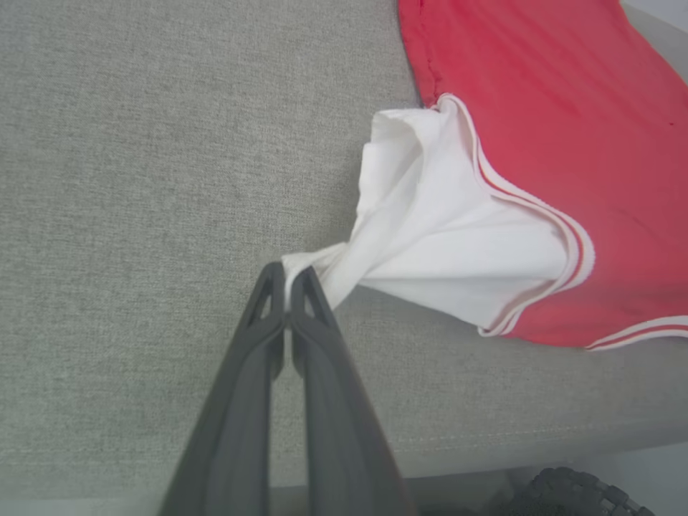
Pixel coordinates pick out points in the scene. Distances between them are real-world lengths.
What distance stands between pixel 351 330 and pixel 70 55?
0.206 m

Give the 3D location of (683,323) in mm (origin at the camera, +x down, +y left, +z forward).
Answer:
(46, -237, 263)

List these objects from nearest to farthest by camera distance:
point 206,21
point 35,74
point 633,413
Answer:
point 35,74 < point 206,21 < point 633,413

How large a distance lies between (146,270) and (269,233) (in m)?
0.060

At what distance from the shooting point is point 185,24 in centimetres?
18.7

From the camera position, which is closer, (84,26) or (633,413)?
(84,26)

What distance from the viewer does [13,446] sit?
0.120 m

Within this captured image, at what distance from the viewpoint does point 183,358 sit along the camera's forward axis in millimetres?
151

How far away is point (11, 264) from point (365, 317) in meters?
0.165

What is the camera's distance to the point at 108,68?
6.48 inches

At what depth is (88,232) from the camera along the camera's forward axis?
0.477 ft

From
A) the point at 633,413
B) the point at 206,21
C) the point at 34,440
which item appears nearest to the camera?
the point at 34,440

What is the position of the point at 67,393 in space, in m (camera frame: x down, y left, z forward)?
(0.057, 0.114, 0.131)

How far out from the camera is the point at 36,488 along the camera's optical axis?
12.2 centimetres

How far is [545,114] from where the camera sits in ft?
0.904

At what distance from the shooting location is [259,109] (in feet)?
0.613

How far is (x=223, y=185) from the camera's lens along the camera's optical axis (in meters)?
0.170

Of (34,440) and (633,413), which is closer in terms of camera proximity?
(34,440)

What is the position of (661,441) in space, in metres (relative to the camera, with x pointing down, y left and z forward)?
(0.126, -0.217, 0.254)

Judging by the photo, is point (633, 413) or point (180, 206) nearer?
point (180, 206)

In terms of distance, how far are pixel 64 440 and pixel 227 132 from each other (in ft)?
0.519

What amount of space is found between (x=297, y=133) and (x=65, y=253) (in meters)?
0.129

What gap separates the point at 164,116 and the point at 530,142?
24.2cm
